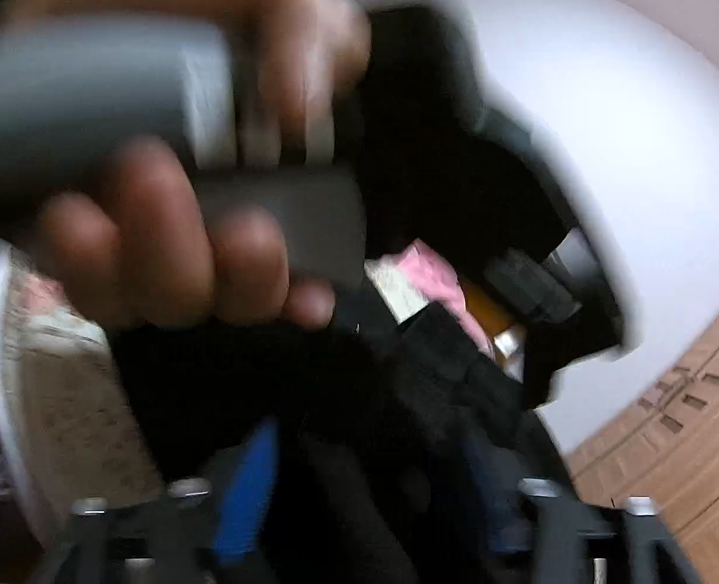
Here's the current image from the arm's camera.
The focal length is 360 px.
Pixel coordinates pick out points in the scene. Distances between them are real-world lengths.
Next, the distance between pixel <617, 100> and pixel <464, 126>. 2.5 m
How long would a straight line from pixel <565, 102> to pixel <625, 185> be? 0.7 m
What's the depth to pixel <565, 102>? 1.8 m
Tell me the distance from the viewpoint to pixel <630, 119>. 1.6 m
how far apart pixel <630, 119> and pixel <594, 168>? 0.5 m
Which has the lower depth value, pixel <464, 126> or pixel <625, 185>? pixel <464, 126>
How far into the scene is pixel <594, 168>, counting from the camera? 1.7 m
